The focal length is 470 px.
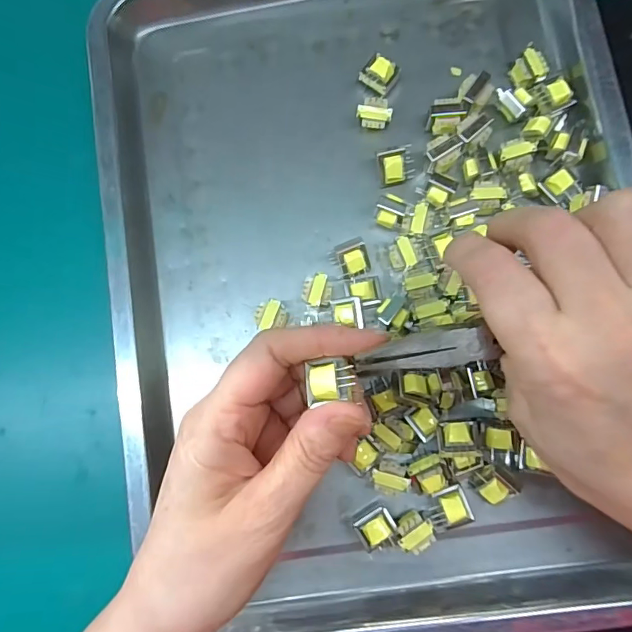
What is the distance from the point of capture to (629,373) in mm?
151

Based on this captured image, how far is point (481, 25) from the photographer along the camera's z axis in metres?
0.29

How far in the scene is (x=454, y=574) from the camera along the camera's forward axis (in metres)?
0.25

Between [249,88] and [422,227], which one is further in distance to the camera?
[249,88]

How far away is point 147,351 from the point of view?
25.8 cm

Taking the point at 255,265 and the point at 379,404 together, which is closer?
the point at 379,404

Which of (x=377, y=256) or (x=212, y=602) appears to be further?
(x=377, y=256)

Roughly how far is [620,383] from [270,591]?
19.6cm

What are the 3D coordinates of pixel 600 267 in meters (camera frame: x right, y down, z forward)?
(0.094, -0.016, 0.157)

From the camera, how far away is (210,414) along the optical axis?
170 mm

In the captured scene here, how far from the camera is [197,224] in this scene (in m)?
0.28

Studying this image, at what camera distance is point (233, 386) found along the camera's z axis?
0.17 meters

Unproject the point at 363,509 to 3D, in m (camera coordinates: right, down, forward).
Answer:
(0.025, 0.104, 0.256)

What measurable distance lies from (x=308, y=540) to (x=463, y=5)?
1.071 ft

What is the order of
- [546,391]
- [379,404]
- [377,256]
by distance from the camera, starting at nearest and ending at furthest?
[546,391]
[379,404]
[377,256]

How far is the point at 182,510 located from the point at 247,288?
0.14m

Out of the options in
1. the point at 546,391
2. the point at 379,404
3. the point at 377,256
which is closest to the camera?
the point at 546,391

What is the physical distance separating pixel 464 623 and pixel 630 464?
4.88 inches

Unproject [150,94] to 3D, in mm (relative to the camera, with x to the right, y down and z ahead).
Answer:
(-103, -138, 289)

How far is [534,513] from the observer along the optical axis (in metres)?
0.25

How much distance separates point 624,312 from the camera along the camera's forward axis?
5.99 inches

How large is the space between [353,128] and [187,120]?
102 millimetres

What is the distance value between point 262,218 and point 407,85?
0.12 m
